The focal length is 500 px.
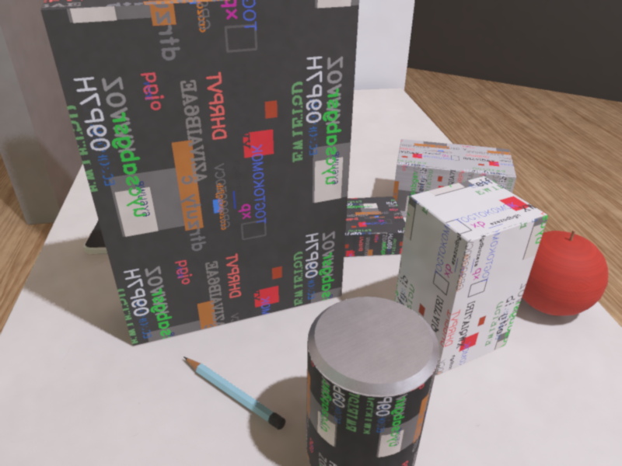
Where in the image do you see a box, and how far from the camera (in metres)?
(373,227), 0.517 metres

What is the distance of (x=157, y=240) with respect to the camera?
0.372 metres

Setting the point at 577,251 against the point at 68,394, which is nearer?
the point at 68,394

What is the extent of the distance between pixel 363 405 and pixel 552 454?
17.2 centimetres

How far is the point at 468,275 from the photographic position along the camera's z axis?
0.343 m

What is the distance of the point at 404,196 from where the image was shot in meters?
0.572

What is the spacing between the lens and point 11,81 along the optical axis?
154.7 centimetres

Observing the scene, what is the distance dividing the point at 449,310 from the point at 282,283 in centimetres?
14.7

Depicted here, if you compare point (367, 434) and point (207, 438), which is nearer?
point (367, 434)

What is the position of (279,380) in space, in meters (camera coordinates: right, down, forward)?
(-0.025, 0.115, 0.391)

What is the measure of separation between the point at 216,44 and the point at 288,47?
47 mm

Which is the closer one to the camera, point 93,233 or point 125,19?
point 125,19

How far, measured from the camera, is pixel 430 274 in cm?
37.1

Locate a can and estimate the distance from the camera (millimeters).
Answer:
(368, 383), 255 millimeters

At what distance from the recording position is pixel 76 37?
0.283 meters

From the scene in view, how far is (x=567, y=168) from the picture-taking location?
2250 mm

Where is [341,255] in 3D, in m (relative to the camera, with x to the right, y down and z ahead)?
(0.027, 0.020, 0.444)

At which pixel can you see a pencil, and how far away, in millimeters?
(238, 394), 370 millimeters

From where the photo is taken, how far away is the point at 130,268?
377 mm

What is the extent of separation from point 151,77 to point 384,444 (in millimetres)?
256
